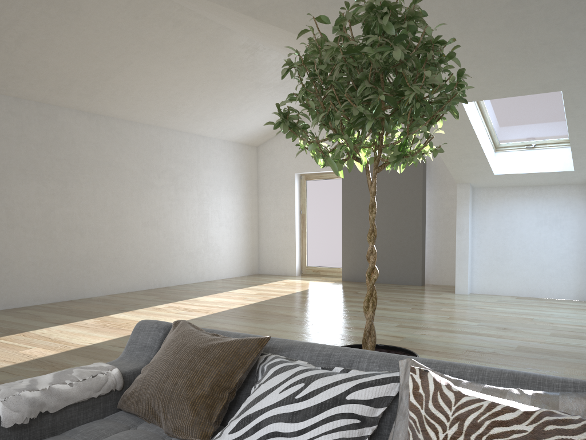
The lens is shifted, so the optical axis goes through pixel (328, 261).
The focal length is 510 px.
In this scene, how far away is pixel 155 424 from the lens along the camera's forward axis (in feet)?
5.85

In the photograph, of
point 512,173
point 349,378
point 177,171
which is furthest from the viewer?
point 177,171

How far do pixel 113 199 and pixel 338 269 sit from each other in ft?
14.7

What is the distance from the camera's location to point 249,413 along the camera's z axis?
1520 millimetres

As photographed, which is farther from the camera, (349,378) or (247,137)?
(247,137)

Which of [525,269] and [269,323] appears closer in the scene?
[269,323]

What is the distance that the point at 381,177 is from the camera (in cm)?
927

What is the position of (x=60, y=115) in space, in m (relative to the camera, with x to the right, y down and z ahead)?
(-3.79, -2.08, 7.20)

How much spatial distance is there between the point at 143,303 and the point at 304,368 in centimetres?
606

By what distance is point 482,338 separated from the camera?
4894mm

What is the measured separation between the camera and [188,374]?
1726 mm

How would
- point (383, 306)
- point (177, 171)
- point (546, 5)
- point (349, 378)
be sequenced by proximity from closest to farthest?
point (349, 378)
point (546, 5)
point (383, 306)
point (177, 171)

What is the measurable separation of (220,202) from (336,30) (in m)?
8.34

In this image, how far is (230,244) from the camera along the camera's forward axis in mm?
10389

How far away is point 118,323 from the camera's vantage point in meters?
5.70

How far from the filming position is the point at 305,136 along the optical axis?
6.80 ft

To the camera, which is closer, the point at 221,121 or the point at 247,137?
the point at 221,121

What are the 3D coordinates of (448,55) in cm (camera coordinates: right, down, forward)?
(48, -83, 204)

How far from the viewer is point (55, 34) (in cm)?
580

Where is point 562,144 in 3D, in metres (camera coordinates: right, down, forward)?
(3.17, -1.59, 6.88)

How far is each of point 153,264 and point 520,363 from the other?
655 centimetres

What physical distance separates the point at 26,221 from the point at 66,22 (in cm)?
268

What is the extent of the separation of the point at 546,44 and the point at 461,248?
12.0ft
